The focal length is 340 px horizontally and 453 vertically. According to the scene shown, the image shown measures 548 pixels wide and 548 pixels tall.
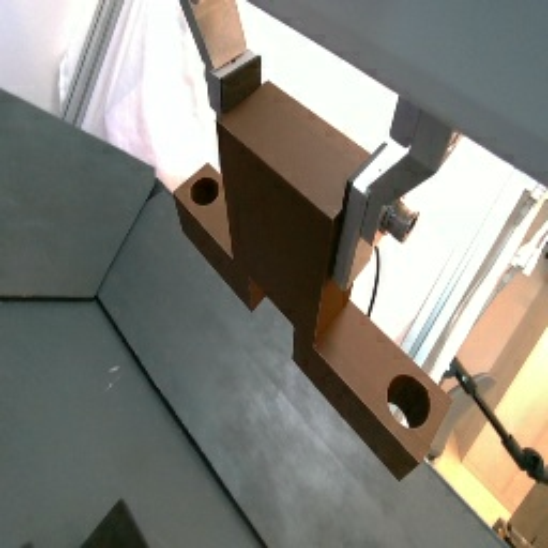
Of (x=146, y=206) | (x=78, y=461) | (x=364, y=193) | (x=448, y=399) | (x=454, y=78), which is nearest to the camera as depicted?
(x=454, y=78)

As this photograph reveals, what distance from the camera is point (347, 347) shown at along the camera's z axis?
194 mm

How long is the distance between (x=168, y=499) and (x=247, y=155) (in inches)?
12.70

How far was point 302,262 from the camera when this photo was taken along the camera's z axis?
0.517 feet

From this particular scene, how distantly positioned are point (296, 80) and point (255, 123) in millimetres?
572

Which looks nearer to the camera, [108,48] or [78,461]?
[78,461]

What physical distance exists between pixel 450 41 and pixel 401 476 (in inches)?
6.78

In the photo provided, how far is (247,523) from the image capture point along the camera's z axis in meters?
0.403

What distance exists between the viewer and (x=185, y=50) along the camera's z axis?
690mm

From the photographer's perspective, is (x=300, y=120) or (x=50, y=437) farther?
(x=50, y=437)

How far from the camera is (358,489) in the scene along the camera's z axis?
420mm

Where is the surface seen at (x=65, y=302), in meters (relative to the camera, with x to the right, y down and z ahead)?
(-0.299, 0.029, 0.492)

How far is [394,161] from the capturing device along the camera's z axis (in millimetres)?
108

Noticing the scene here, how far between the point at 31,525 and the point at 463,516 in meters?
0.462

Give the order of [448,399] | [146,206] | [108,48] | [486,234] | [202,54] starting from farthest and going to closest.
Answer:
[108,48], [146,206], [486,234], [448,399], [202,54]

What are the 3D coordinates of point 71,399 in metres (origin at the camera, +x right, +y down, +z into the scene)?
(-0.223, 0.105, 0.378)

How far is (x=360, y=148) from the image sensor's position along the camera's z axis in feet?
0.480

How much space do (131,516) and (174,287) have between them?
0.307 metres

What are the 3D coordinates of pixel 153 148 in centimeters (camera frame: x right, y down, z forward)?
(-24.4, -20.4, 71.2)

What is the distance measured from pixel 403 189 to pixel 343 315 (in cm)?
10.1

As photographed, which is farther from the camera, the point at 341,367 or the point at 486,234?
the point at 486,234

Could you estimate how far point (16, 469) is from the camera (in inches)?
11.51

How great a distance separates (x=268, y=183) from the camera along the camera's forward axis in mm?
148
